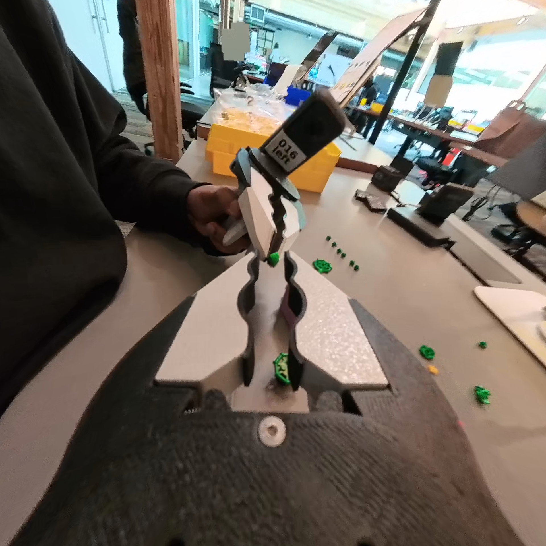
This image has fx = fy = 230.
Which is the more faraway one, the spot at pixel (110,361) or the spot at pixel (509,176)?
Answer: spot at pixel (509,176)
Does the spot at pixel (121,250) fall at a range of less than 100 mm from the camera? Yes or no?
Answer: no
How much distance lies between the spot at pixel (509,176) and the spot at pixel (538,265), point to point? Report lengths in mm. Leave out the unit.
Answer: 2866
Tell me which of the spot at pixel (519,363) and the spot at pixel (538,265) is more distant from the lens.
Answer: spot at pixel (538,265)
